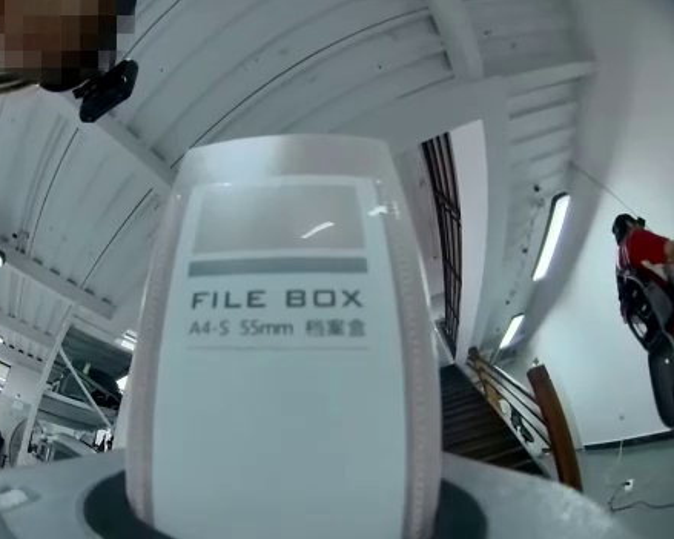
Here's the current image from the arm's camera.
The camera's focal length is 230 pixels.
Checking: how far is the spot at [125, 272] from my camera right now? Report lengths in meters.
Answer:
1.760 meters
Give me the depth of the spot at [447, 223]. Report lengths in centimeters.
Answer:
339.2 centimeters
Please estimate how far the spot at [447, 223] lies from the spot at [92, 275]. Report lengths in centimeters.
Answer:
453.2 centimeters
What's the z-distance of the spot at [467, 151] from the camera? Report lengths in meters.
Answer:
1.775 meters
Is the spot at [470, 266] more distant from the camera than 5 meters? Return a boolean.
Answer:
False
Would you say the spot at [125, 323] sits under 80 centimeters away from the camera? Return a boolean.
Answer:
False
